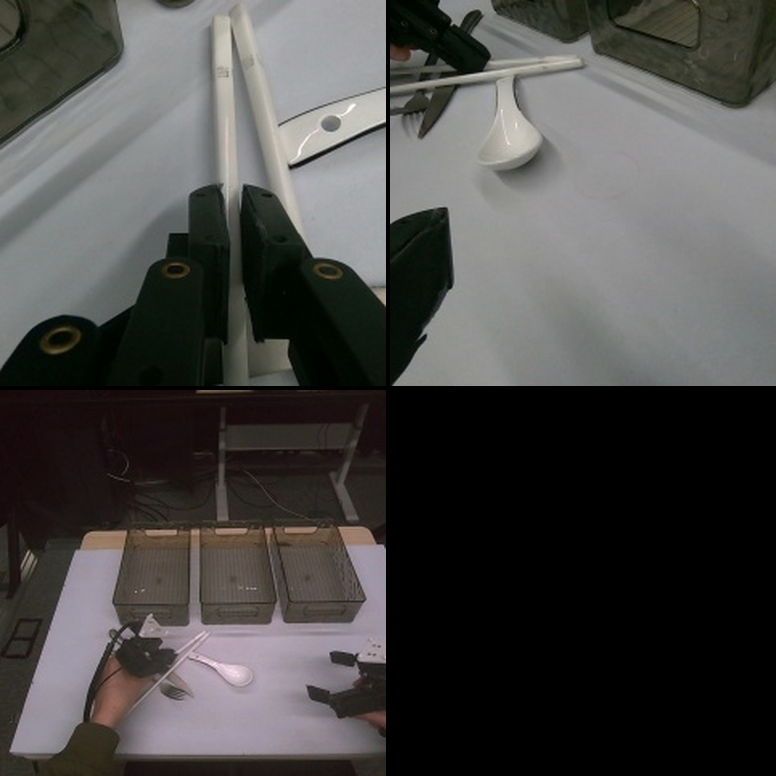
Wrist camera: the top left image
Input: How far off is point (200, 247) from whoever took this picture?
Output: Close to 7.6 centimeters.
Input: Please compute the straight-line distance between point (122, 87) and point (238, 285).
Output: I'd say 9.0 centimeters.
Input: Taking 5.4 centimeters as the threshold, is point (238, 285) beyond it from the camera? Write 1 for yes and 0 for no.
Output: 1
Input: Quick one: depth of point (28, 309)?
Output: Close to 10.6 centimeters.
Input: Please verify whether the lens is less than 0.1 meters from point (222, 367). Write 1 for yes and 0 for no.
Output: 1
